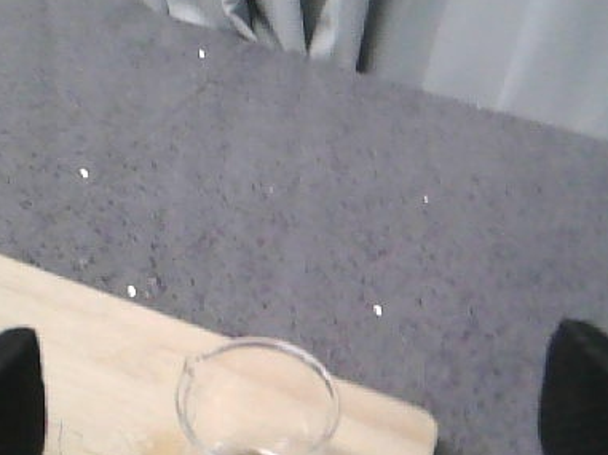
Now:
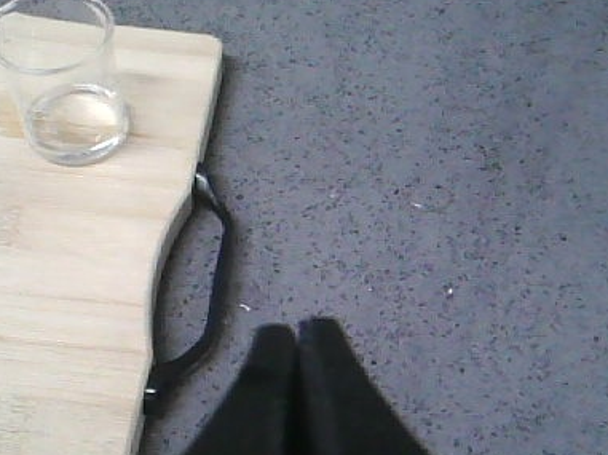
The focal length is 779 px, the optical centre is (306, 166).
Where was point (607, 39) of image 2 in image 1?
out of view
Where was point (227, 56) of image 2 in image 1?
[434, 439]
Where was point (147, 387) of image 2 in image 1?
out of view
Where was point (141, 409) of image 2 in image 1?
out of view
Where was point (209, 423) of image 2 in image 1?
on the gripper
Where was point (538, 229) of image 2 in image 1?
out of view
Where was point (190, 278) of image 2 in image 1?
out of view
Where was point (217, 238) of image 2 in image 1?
out of view
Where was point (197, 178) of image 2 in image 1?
out of view
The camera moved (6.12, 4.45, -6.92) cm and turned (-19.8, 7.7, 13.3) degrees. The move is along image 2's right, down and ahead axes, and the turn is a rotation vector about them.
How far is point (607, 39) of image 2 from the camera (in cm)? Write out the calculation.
In image 1: out of view, so can't triangulate
Estimated depth ≈ 44.0 cm
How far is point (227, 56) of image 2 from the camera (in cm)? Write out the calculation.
In image 1: (434, 439)
Lens distortion: small
With the camera's turn undone = (434, 439) rotated by (19.8, -7.7, -13.3) degrees = (349, 137)
Shift in x = 349 - 227 = 122 px
Pixels from centre = 349 - 306 = 43 px
Depth = (focal length * move right - pixels from centre * move ahead) / shift = (779 * 6.12 - 43 * (-6.92)) / 122 = (4767.48 - (-297.56)) / 122 = 5065.04 / 122 = 41.5 cm
